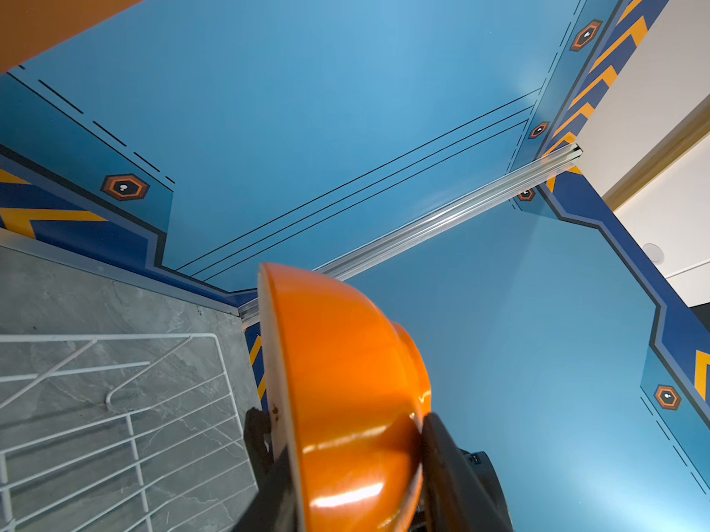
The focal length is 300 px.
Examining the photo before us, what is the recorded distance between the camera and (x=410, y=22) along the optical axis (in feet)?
1.086

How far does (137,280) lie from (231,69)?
35.4 cm

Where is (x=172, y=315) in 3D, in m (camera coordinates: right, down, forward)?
(-0.309, 0.079, 0.527)

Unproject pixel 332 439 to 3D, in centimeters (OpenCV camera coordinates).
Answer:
(-0.5, 3.9, 7.3)

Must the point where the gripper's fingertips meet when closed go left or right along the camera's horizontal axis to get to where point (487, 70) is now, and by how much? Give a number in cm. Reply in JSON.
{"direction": "right", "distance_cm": 19.5}

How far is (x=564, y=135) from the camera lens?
0.680 m

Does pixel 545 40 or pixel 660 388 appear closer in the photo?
pixel 545 40

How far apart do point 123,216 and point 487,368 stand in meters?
0.709

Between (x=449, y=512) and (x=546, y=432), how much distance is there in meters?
0.705

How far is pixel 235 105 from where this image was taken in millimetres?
340

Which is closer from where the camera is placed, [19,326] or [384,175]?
[19,326]

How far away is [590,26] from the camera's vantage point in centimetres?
42.7

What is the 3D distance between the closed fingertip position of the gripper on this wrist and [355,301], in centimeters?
3.9

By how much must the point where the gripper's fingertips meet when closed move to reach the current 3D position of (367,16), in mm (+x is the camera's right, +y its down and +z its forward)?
(9, -295, 214)

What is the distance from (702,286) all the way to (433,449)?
2.393m

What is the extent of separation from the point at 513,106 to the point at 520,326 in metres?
0.437

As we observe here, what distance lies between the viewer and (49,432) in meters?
0.305

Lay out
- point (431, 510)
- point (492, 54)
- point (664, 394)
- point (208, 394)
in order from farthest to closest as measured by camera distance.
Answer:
1. point (664, 394)
2. point (208, 394)
3. point (492, 54)
4. point (431, 510)

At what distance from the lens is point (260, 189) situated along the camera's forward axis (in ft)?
1.530

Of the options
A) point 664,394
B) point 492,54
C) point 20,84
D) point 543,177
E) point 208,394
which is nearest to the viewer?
point 20,84

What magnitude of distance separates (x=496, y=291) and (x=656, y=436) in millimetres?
380

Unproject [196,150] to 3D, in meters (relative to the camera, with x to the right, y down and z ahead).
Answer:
(-0.191, -0.131, 0.370)

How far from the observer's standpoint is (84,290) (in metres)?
0.397

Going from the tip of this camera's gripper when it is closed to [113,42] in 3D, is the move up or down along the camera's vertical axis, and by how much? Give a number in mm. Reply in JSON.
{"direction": "up", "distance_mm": 224}

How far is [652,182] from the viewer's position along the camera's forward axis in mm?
1500

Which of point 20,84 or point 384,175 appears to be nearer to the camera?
point 20,84

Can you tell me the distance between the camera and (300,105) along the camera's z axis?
0.369 metres
